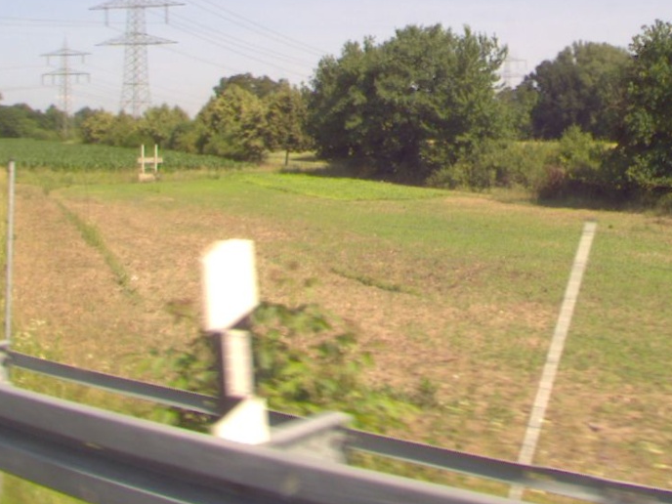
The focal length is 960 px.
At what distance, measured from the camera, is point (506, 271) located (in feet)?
60.9

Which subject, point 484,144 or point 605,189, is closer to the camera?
point 605,189

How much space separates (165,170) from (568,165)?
3408 centimetres

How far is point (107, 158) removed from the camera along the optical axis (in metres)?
75.9

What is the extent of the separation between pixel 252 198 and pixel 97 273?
2518cm

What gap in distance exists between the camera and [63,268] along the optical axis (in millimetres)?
19954

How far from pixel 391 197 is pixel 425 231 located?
15.9m

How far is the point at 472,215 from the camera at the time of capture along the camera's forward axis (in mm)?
35106

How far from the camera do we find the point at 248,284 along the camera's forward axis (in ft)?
57.3

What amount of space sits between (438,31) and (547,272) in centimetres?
4361

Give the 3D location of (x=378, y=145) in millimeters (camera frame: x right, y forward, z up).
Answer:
(2813, 61326, 6613)

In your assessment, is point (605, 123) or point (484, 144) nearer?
point (605, 123)

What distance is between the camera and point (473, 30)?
52487mm

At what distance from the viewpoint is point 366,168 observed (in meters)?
60.1

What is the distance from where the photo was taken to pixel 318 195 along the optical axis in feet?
155

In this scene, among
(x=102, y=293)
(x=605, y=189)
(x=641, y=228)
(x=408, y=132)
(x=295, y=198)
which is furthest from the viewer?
(x=408, y=132)

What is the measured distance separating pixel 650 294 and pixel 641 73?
22227 mm

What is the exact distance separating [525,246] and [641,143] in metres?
15.9

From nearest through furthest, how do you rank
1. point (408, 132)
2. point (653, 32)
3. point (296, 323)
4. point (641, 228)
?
point (296, 323) < point (641, 228) < point (653, 32) < point (408, 132)

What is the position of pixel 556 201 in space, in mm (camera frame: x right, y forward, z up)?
(9516, 40688, 2055)

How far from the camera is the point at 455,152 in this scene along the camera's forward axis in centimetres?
5282

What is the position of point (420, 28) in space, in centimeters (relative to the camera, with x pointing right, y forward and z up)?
(542, 6013, 1368)

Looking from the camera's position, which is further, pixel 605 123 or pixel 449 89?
pixel 449 89
